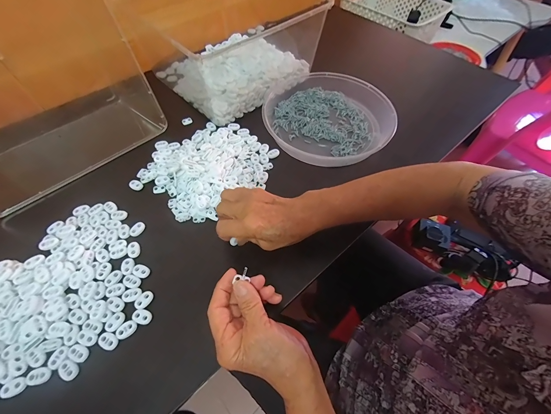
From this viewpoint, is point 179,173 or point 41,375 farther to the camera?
point 179,173

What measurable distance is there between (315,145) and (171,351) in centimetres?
37.8

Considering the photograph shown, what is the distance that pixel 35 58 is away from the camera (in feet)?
1.491

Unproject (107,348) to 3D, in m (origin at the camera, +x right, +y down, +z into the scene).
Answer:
(-0.187, 0.157, 0.280)

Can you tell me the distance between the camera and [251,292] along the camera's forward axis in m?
0.261

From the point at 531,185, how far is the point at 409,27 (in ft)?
2.306

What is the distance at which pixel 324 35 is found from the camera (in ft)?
2.660

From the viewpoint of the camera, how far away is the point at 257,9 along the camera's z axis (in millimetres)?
722

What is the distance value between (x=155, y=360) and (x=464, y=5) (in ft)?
5.121

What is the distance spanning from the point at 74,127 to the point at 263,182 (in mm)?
393

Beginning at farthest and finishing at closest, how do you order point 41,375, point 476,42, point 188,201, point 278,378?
point 476,42, point 188,201, point 41,375, point 278,378

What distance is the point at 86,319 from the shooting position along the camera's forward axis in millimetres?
295

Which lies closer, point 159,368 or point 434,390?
point 434,390

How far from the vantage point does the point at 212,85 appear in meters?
0.482

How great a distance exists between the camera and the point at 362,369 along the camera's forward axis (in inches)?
13.48

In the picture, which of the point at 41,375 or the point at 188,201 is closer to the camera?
the point at 41,375

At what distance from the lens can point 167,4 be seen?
0.572 m

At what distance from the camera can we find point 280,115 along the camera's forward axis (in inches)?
19.58

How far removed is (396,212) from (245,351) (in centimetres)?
23.1

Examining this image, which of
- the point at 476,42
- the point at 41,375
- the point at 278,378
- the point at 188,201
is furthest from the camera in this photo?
the point at 476,42

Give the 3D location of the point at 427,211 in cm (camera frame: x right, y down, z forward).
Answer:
(18.8, 0.5, 31.2)

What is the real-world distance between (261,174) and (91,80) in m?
0.417

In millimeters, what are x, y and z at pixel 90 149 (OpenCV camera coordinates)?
(-363, -112, 494)
